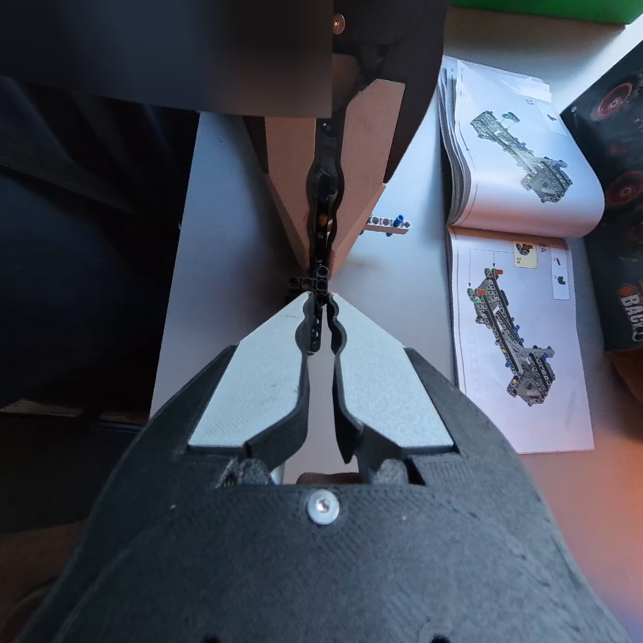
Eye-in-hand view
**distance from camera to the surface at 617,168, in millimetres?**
244 millimetres

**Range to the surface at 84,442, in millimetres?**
237 millimetres

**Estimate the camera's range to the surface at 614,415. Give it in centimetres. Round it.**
24 centimetres

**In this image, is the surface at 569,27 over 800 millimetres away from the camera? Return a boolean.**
False

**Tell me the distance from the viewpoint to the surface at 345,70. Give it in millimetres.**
127 millimetres

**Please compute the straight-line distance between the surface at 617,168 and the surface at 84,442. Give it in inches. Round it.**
21 inches

